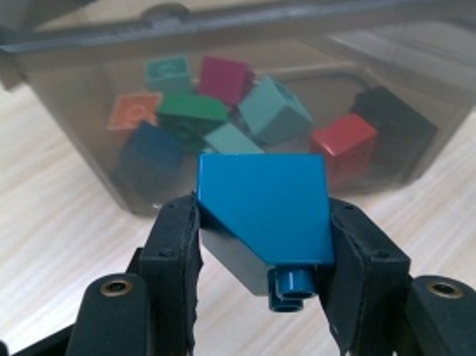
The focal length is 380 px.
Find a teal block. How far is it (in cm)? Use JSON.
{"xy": [278, 117], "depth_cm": 16.6}
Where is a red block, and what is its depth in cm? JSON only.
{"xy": [225, 74], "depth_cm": 14.3}
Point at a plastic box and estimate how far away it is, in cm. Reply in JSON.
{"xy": [300, 65], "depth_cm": 14.2}
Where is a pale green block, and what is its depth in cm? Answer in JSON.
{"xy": [229, 142], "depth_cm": 17.9}
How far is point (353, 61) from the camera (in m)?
0.14
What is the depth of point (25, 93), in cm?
32.1
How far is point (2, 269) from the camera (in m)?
0.22
